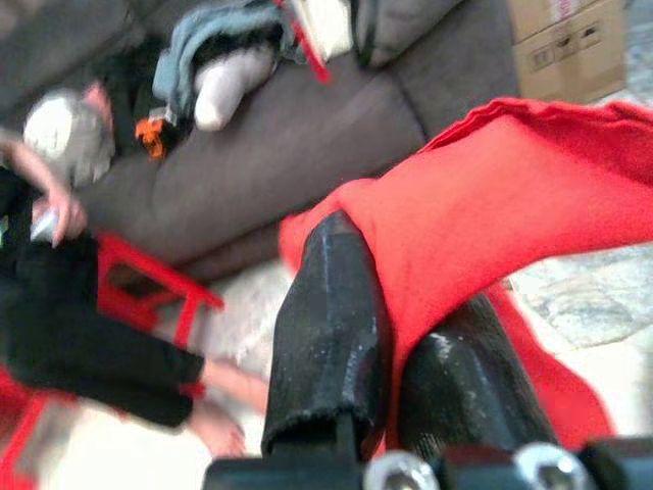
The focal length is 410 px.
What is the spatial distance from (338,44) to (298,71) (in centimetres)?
11.2

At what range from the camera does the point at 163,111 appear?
4.038 feet

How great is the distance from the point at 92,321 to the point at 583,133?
2.975 feet

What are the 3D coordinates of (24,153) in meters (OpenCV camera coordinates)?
(-0.694, -0.191, 0.949)

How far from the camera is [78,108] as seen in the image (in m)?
1.25

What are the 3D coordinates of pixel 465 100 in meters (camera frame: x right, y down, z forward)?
(0.291, -0.282, 0.852)

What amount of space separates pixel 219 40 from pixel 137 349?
72.4 cm

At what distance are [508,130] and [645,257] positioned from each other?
0.89 metres

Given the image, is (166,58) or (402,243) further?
(166,58)

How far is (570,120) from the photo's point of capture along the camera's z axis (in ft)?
0.21

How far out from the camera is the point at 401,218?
2.54 inches

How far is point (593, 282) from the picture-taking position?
0.77m

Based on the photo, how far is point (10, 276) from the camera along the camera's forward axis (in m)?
0.79

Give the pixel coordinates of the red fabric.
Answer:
(491, 194)

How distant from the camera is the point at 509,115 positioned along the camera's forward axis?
6.7 centimetres

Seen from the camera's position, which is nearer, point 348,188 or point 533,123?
point 533,123

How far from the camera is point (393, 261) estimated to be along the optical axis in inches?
2.43

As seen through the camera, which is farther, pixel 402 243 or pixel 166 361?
pixel 166 361
